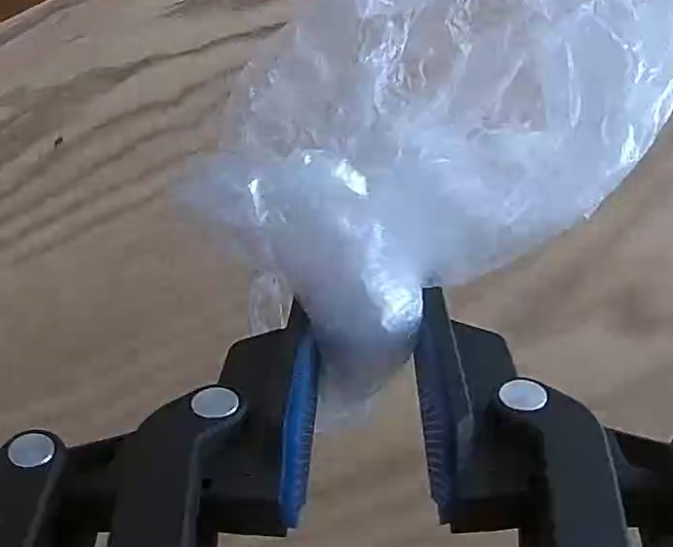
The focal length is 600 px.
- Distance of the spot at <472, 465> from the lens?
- 3.0 inches.
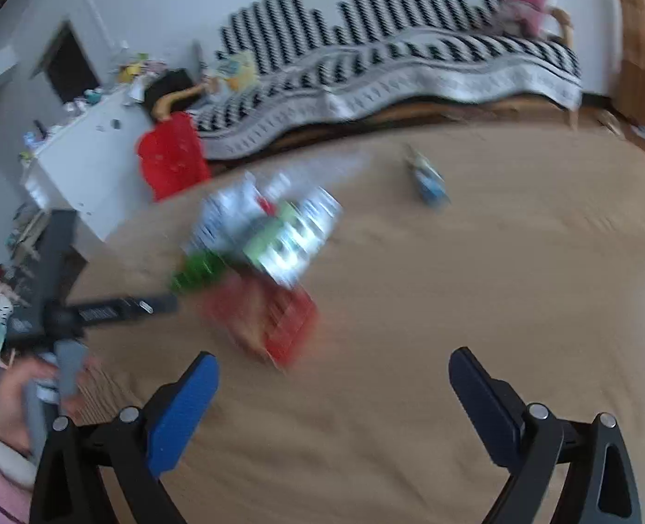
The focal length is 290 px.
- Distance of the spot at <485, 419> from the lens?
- 2.8 inches.
